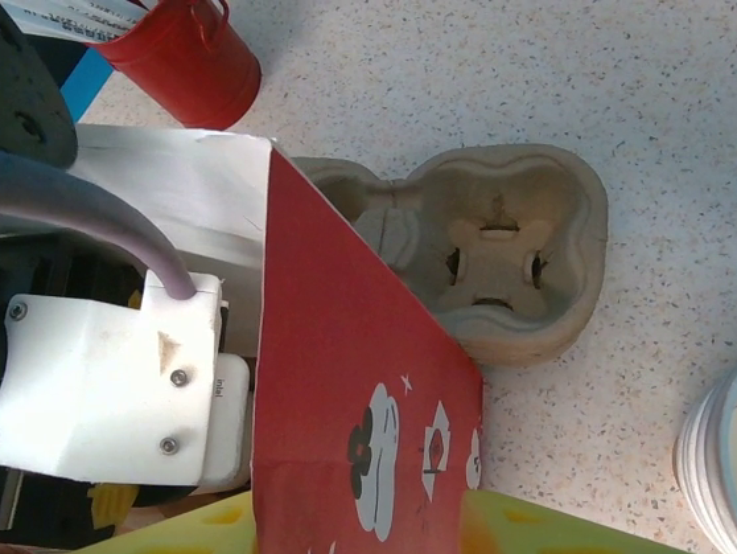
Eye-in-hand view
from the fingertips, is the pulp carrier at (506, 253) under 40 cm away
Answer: yes
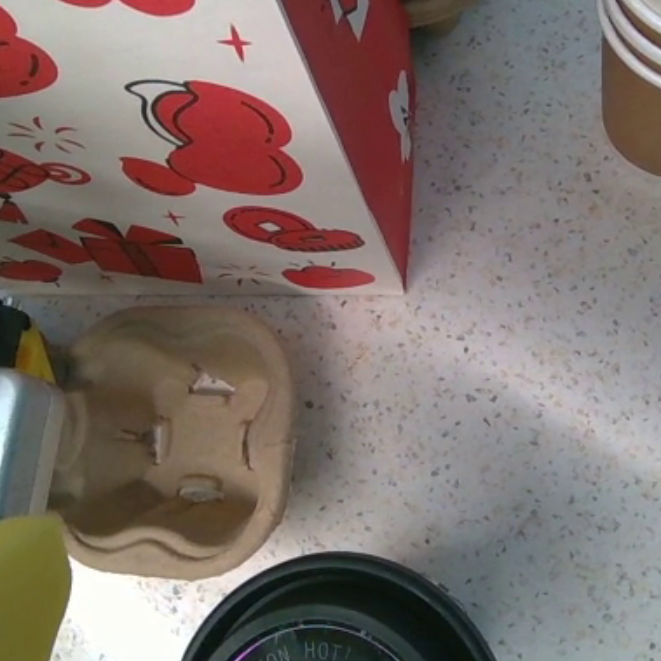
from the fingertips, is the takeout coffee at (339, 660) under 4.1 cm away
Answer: no
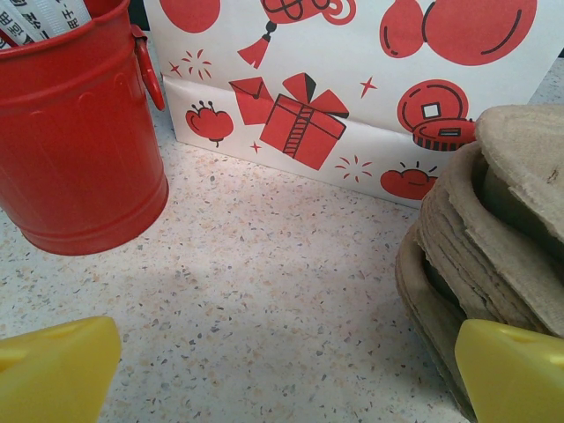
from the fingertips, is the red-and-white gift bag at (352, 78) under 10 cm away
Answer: no
